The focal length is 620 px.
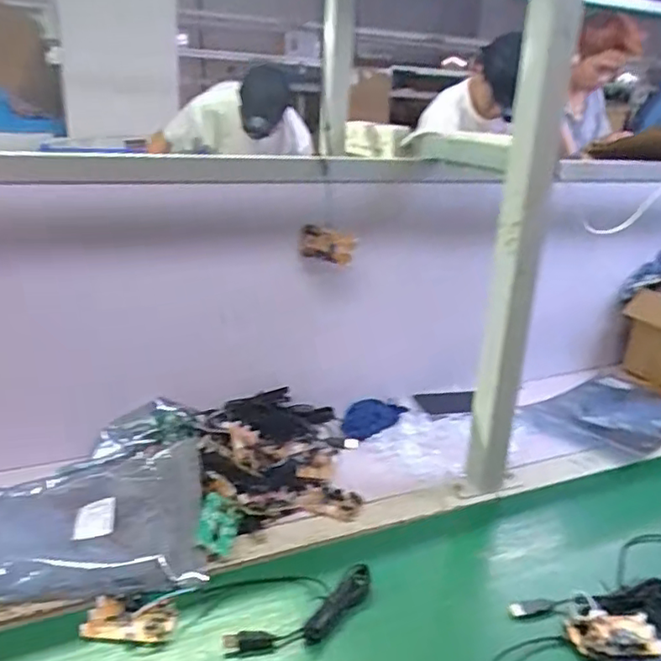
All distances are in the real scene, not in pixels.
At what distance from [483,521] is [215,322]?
0.461m

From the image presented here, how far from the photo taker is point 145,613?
582 mm

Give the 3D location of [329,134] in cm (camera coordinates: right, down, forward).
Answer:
(-0.2, -37.9, 119.1)

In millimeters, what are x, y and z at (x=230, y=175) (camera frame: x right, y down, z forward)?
(-137, -212, 844)

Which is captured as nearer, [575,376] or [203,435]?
[203,435]

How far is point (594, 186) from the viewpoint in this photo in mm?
1126

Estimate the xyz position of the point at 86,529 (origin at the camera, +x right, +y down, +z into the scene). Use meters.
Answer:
(-0.268, 0.219, 0.680)

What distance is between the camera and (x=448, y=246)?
3.049 feet

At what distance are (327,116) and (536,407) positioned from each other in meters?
0.704

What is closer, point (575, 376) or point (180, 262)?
point (180, 262)

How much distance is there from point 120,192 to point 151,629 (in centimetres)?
52.9

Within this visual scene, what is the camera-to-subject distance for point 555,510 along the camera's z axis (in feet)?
2.636

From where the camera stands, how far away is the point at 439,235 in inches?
36.34

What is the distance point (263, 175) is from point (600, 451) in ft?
2.162

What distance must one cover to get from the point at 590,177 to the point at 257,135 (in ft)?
5.617

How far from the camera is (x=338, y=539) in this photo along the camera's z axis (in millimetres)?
716

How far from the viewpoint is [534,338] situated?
1.176m

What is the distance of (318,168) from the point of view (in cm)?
89.7

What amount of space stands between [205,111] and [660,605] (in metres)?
2.550

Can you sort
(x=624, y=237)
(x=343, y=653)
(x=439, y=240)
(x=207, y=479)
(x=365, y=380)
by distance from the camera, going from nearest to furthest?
(x=343, y=653) → (x=207, y=479) → (x=439, y=240) → (x=365, y=380) → (x=624, y=237)

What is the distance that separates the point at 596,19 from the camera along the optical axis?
2.413m

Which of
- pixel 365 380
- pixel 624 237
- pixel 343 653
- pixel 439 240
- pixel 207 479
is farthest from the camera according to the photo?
pixel 624 237

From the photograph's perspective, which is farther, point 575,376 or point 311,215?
point 575,376
